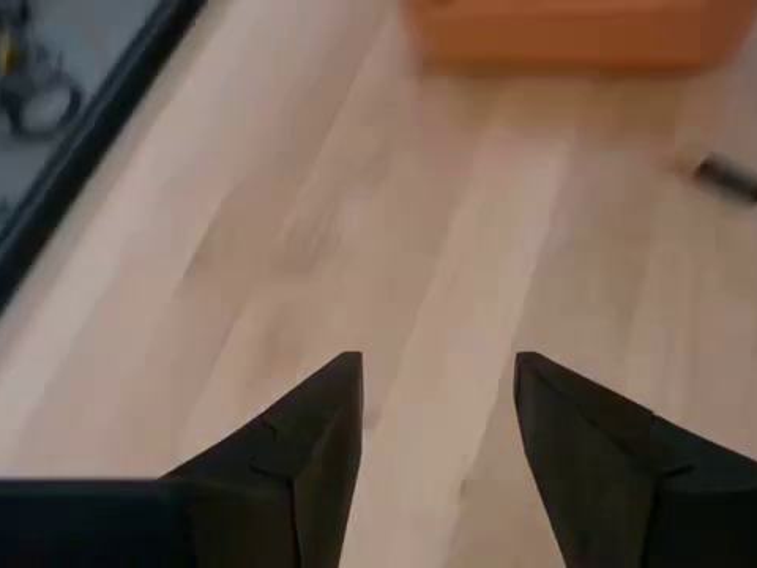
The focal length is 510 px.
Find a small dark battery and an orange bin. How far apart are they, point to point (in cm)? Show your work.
Small dark battery: at (724, 174), depth: about 24.5 cm
Orange bin: at (595, 33), depth: about 25.1 cm
Gap in the image plane: about 9.3 cm
Depth gap = 25.1 - 24.5 = 0.6 cm
Total distance = sqrt(gap in the image plane^2 + depth gap^2) = sqrt(9.3^2 + 0.6^2) = 9.3 cm
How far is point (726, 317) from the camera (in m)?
0.22
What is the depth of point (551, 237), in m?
0.25
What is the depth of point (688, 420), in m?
0.21
